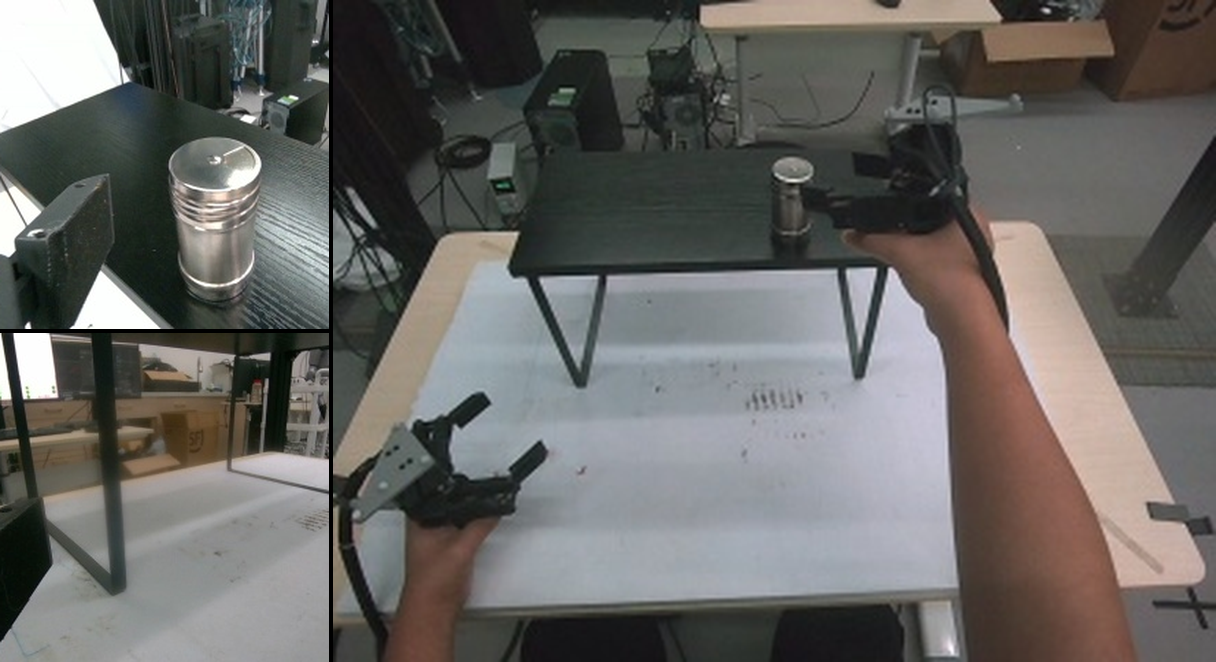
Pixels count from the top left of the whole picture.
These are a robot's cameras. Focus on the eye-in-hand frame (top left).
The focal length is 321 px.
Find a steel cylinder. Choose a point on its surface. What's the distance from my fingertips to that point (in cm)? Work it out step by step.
Where the fingertips would meet: pixel (220, 194), depth ~ 11.2 cm
Steel cylinder: pixel (215, 220), depth ~ 13.5 cm
Forward = object depth - fingertip depth = 13.5 - 11.2 = 2.3 cm
Right of the fingertips ~ 0.0 cm
Down from the fingertips ~ 1.3 cm
Distance = sqrt(forward**2 + right**2 + down**2) = sqrt(2.3**2 + 0.0**2 + 1.3**2) = 2.6 cm
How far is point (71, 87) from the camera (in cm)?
182.1
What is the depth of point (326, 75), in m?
2.745
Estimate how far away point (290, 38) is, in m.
2.206
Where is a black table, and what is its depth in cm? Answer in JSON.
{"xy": [105, 125], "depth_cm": 34.4}
